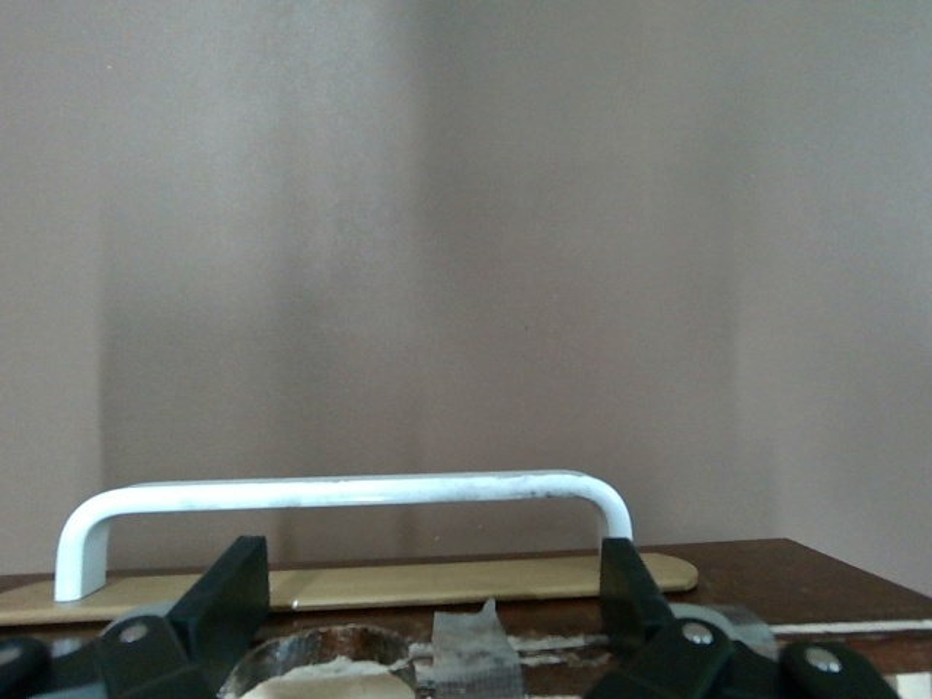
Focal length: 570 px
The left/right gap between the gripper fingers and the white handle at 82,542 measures 10 centimetres left.
